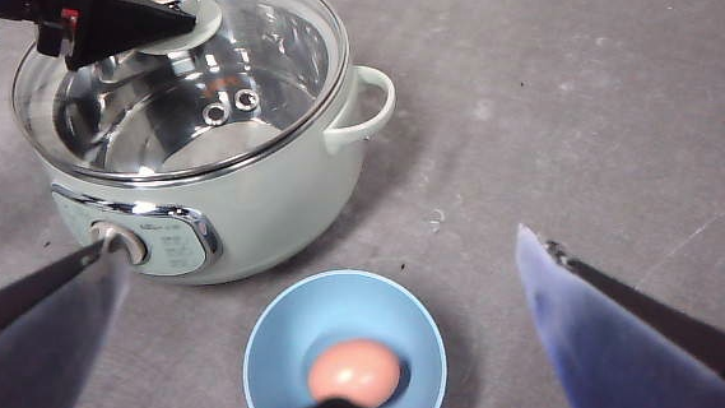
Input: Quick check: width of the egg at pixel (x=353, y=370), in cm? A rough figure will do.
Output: I'd estimate 4 centimetres.
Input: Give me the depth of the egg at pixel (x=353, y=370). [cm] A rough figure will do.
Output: The egg at pixel (x=353, y=370) sits about 36 centimetres away.
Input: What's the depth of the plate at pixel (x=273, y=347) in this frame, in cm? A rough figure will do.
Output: It's about 37 centimetres away.
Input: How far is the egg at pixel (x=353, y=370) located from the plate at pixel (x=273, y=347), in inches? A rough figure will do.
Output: approx 2 inches
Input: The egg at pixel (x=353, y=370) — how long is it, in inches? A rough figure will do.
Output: It's about 2 inches long.
